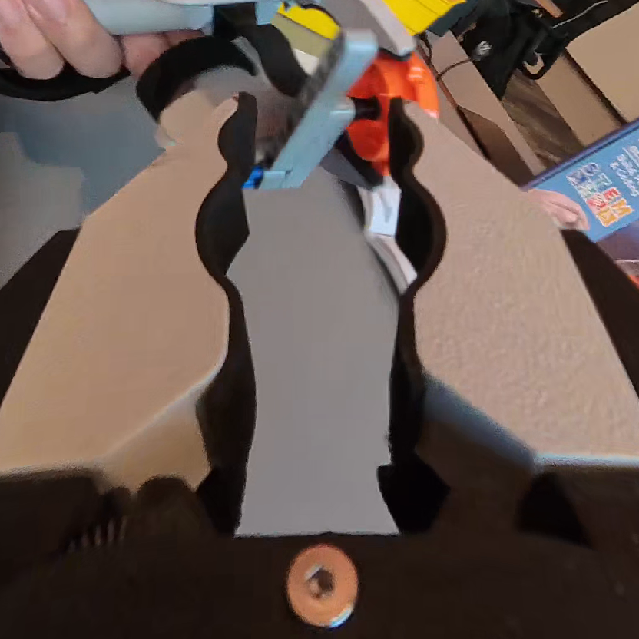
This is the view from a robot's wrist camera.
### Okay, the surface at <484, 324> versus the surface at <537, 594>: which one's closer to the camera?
surface at <537, 594>

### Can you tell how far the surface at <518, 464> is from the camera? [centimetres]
7.0

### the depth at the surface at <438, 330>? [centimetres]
8.0

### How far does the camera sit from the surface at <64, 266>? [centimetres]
8.9

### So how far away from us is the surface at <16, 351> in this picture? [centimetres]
7.9

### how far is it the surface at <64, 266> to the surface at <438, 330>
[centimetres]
5.2

